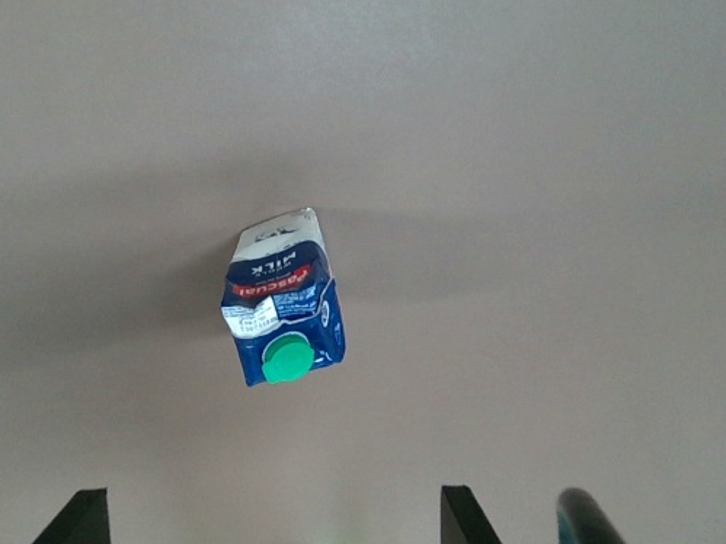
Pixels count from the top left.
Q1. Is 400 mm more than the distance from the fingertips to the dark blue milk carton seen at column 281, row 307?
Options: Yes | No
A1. Yes

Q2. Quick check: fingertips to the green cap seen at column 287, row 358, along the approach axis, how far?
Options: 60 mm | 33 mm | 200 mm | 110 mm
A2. 200 mm

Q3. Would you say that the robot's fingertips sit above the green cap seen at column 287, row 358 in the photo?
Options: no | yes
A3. no

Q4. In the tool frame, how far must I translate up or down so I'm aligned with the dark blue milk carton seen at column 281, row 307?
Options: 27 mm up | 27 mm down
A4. 27 mm up

